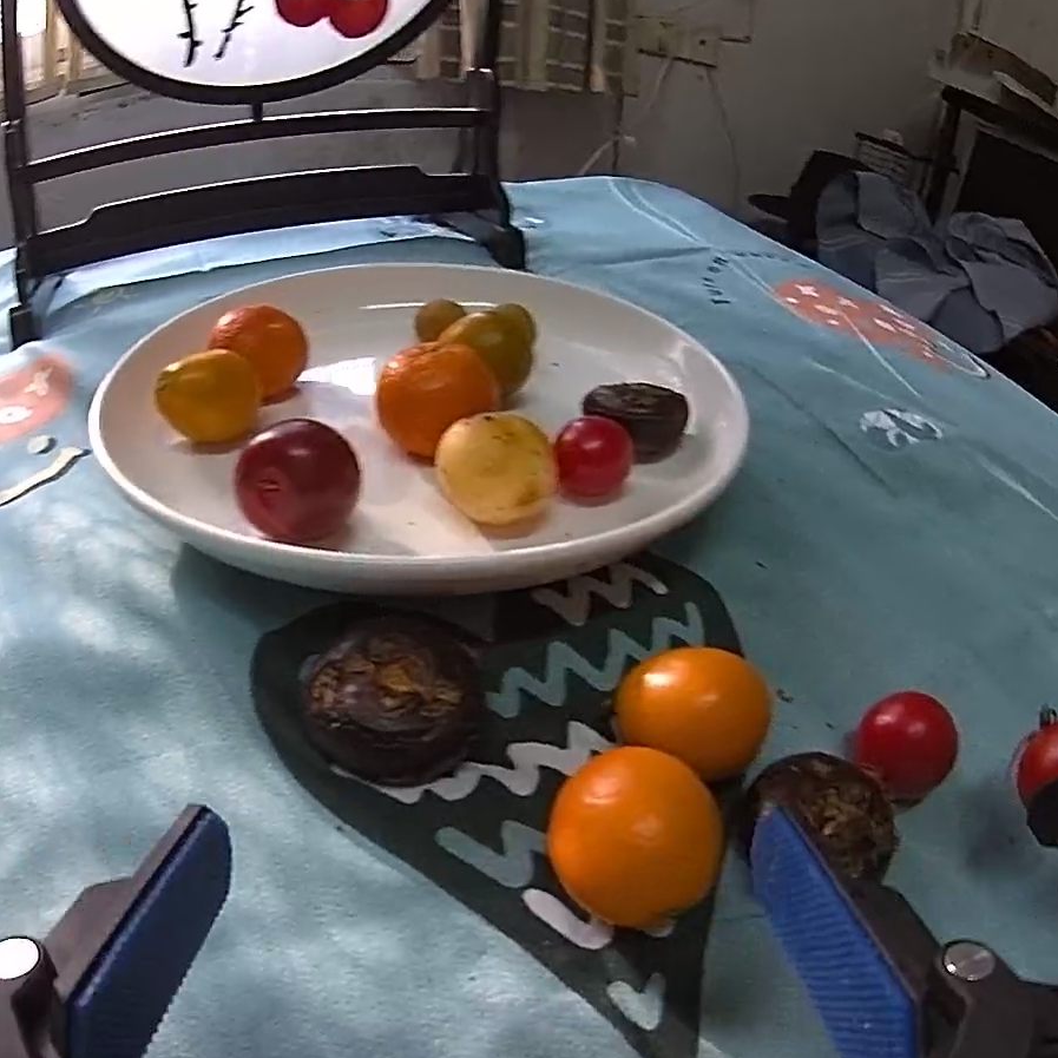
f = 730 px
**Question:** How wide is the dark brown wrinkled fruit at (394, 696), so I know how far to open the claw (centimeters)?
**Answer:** Around 4.5 centimeters, I'd say.

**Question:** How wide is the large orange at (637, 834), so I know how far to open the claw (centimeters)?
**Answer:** Around 3.7 centimeters, I'd say.

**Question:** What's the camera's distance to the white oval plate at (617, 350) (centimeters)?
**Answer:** The depth is 33.7 centimeters.

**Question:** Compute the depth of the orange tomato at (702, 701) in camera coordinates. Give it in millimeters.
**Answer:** I'd say 168 millimeters.

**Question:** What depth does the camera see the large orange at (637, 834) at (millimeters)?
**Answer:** The large orange at (637, 834) sits about 140 millimeters away.

